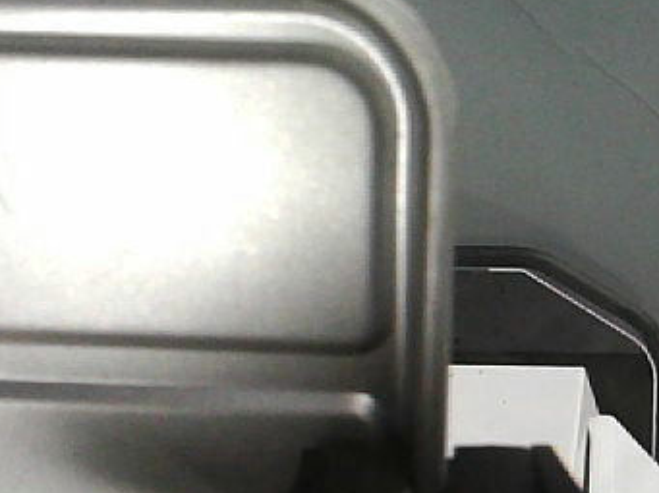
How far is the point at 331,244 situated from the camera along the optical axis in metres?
0.116

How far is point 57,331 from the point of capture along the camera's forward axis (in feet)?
0.370

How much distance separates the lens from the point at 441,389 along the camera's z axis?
115 millimetres

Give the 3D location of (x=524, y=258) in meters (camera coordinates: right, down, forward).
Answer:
(0.226, 0.013, 1.087)

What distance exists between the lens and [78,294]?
112mm

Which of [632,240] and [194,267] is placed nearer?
[194,267]

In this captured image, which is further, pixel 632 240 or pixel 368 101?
pixel 632 240

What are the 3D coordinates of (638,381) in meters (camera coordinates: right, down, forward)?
(0.341, 0.150, 1.023)

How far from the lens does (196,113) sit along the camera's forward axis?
116 mm

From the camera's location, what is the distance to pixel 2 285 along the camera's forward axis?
11.4 cm

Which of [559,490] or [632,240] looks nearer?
[559,490]

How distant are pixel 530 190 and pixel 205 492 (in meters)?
0.909

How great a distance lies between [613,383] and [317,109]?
3.250ft

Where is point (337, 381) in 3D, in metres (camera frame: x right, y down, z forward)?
(0.001, 0.016, 0.114)

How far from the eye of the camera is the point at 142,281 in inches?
4.39

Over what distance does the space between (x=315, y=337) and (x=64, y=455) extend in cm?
3.3

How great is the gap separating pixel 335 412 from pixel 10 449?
39 mm

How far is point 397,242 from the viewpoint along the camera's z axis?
0.115 meters

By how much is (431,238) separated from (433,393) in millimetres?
19

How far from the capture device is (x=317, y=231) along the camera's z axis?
116 millimetres
